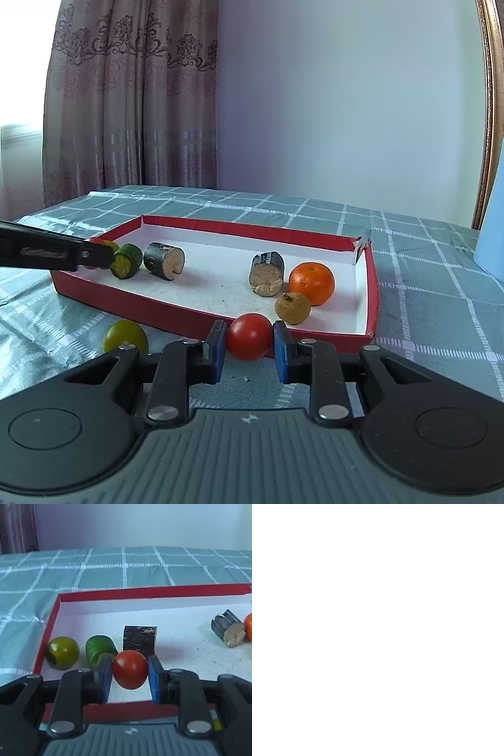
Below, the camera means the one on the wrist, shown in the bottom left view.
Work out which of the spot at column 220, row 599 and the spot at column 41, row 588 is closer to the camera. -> the spot at column 220, row 599
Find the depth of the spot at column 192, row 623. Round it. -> 31 cm
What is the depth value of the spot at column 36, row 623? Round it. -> 31 cm
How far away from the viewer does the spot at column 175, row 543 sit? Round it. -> 110 cm
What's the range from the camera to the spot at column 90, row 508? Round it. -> 109 cm
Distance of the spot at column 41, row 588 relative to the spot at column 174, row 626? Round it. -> 25 cm
